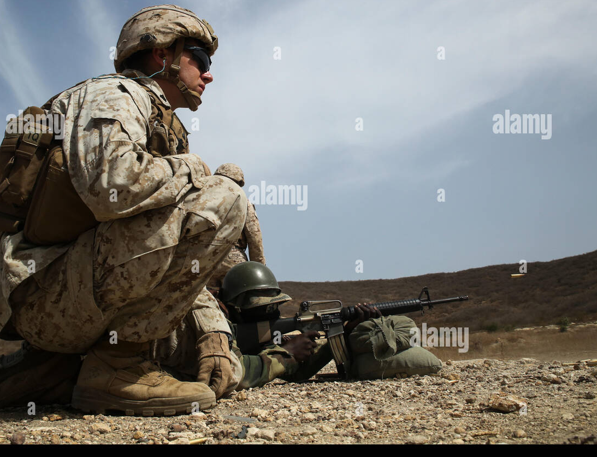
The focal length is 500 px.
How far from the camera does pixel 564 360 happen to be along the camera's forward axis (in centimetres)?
530

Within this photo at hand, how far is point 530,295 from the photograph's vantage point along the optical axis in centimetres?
1367

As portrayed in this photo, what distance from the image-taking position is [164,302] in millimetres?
2776

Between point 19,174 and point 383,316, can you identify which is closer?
point 19,174

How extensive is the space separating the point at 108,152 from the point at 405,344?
3070mm

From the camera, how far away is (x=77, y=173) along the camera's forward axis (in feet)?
8.07

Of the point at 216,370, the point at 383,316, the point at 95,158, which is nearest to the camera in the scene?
the point at 95,158

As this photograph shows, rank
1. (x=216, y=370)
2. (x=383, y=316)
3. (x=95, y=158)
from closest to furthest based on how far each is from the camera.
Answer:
(x=95, y=158) → (x=216, y=370) → (x=383, y=316)

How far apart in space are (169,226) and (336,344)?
2.54 meters

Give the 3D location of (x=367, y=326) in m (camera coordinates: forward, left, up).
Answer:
(4.57, -0.62, -0.89)

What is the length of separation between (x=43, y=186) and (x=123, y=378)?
1109 millimetres

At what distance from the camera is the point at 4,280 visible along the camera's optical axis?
2.53m

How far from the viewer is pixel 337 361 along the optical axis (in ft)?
15.3

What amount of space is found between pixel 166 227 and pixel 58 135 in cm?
77

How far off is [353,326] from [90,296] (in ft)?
9.50

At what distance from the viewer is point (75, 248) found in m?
2.62

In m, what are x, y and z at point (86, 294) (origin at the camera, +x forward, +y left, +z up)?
(2.57, 1.11, -0.35)

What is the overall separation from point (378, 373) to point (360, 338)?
13.7 inches

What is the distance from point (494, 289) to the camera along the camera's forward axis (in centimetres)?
1557

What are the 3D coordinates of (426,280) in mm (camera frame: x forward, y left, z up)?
(19298, -4901, -1995)

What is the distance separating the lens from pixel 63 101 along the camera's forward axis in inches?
108

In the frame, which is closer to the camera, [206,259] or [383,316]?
[206,259]
